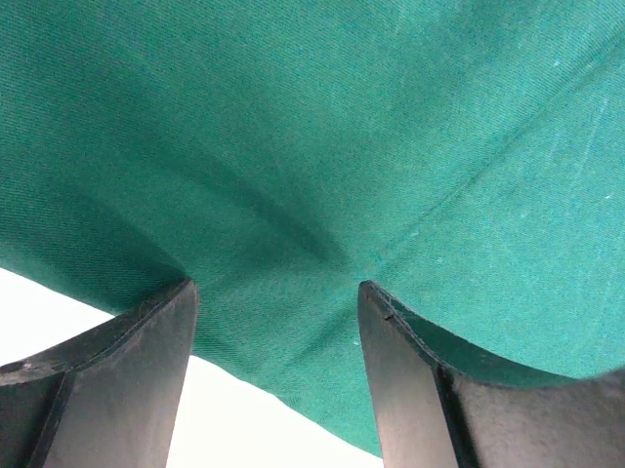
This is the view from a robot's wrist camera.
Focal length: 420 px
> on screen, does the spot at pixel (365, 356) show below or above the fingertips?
below
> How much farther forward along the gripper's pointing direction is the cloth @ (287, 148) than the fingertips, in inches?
1.0 inches
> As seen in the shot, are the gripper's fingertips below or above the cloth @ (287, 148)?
below
